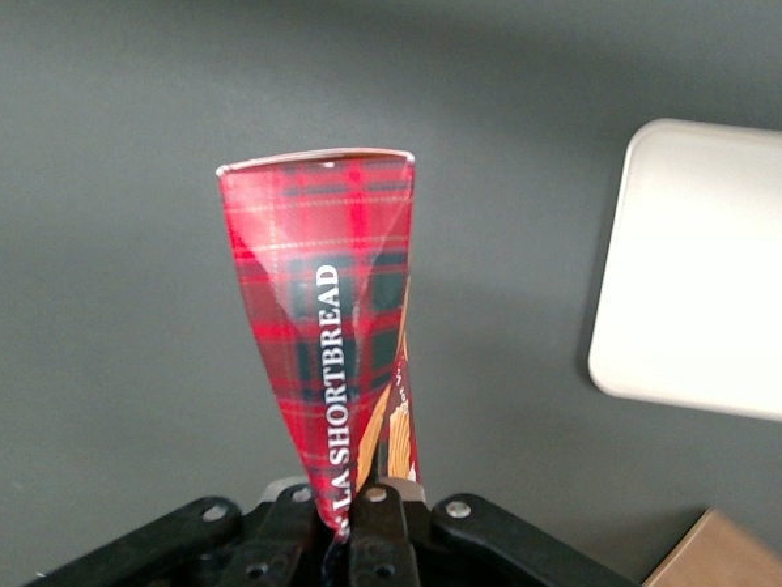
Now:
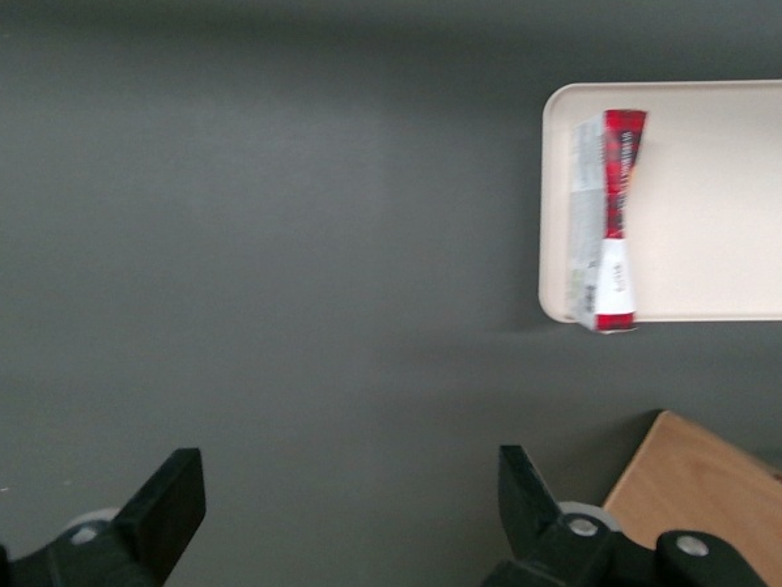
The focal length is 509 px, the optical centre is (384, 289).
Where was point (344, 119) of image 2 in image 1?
[395, 123]
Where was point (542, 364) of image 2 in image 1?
[578, 434]
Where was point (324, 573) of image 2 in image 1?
out of view
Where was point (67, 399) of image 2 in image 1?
[34, 392]
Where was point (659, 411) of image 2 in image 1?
[705, 509]
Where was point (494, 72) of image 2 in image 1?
[577, 94]
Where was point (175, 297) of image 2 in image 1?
[172, 296]
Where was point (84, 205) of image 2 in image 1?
[84, 178]
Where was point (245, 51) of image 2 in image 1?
[293, 28]
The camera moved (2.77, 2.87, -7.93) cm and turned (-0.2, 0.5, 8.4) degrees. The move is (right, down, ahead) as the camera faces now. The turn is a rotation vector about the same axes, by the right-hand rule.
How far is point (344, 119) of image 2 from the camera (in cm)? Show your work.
In image 1: (395, 123)
Lens distortion: small
With the camera's turn undone = (395, 123) rotated by (0.2, -0.5, -8.4) degrees = (366, 122)
Disparity in x = 366 - 344 = 22 px
Pixels from centre = 366 - 384 = -18 px
Depth = (focal length × move right - pixels from centre × move ahead) / disparity = (509 × 2.77 - (-18) × (-7.93)) / 22 = (1409.93 - 142.74) / 22 = 1267.19 / 22 = 57.6 cm
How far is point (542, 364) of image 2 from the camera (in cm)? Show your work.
In image 1: (578, 434)
Lens distortion: small
With the camera's turn undone = (578, 434) rotated by (0.2, -0.5, -8.4) degrees = (592, 402)
Disparity in x = 592 - 542 = 50 px
Pixels from centre = 592 - 384 = 208 px
Depth = (focal length × move right - pixels from centre × move ahead) / disparity = (509 × 2.77 - 208 × (-7.93)) / 50 = (1409.93 - (-1649.44)) / 50 = 3059.37 / 50 = 61.2 cm
